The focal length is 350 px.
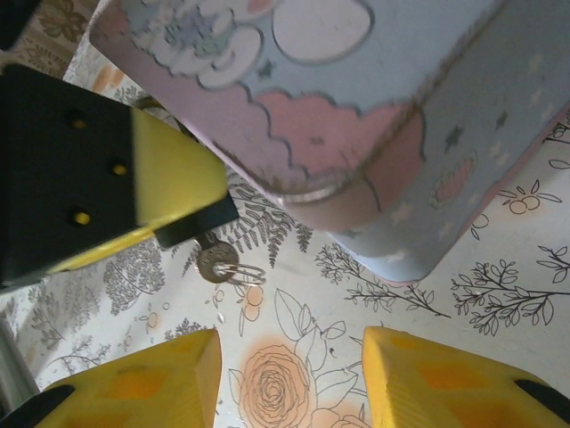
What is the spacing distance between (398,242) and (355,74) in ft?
0.14

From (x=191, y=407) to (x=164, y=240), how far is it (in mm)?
68

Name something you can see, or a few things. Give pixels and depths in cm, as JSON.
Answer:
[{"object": "padlock", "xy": [201, 220], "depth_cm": 12.7}, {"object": "key", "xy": [215, 260], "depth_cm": 19.6}]

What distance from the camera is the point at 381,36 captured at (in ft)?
0.20

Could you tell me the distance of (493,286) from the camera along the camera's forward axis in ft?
0.38

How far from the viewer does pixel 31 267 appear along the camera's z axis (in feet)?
0.29

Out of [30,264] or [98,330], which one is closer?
[30,264]

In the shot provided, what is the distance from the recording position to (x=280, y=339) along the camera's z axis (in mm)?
158

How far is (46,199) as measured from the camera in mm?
92

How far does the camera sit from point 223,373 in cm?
17.0

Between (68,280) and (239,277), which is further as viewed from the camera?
(68,280)

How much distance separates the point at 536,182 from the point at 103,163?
0.14 meters

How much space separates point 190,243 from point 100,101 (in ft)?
0.42

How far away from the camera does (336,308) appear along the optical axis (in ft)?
0.48

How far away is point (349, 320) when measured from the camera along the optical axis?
142 mm

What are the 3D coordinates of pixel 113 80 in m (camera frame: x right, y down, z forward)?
(-0.187, -0.143, 0.370)

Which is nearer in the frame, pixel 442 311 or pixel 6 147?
pixel 6 147

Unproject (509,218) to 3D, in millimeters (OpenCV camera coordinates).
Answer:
(77, 2, 119)
